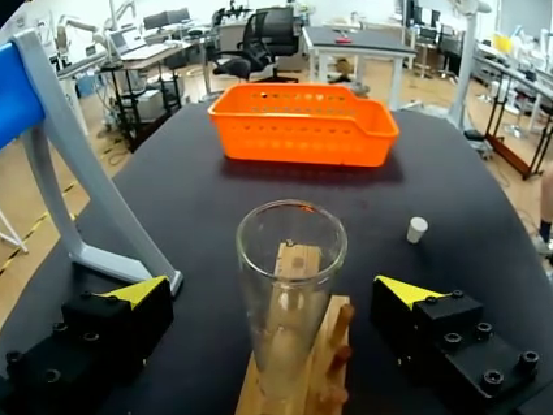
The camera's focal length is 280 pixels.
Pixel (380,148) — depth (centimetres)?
39.3
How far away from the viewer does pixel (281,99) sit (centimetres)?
49.7
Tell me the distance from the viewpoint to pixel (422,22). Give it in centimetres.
360.0
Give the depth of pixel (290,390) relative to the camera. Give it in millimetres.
123
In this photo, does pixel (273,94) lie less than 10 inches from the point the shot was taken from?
No.
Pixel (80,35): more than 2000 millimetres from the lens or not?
Yes.
